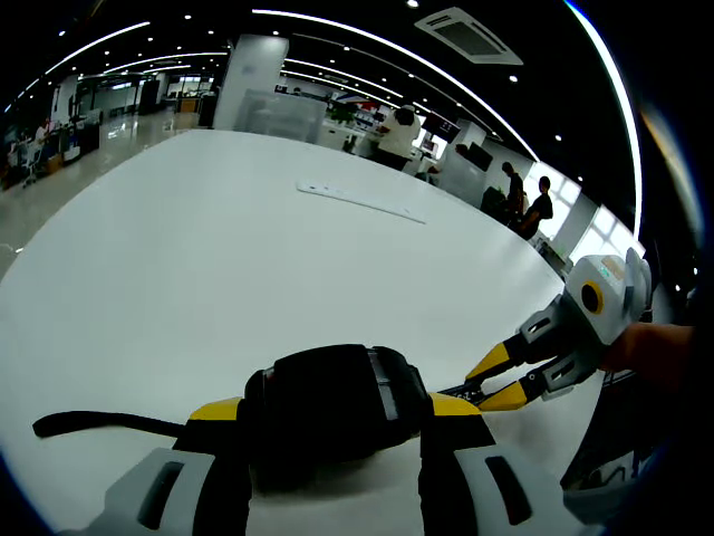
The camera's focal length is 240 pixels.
Prompt: Can you estimate how far point (x=403, y=135) is from the case at (x=336, y=408)?
Response: 119.4 inches

Prompt: Please compute the straight-line distance between point (x=392, y=172) and point (x=281, y=258).
Response: 31.7 inches

Prompt: the depth at point (x=428, y=292)?
Response: 11.9 inches

Prompt: Camera-to-point (x=483, y=104) range?
Response: 133.1 inches

Prompt: Tell me how far into the scene the case at (x=336, y=408) sits, measured from the camera.
Response: 2.9 inches

Prompt: Are the camera and point (x=403, y=135) separated by more than 200 inches? True or false?
Response: false

Prompt: What's the camera depth reading for point (x=221, y=318)?
Response: 6.7 inches

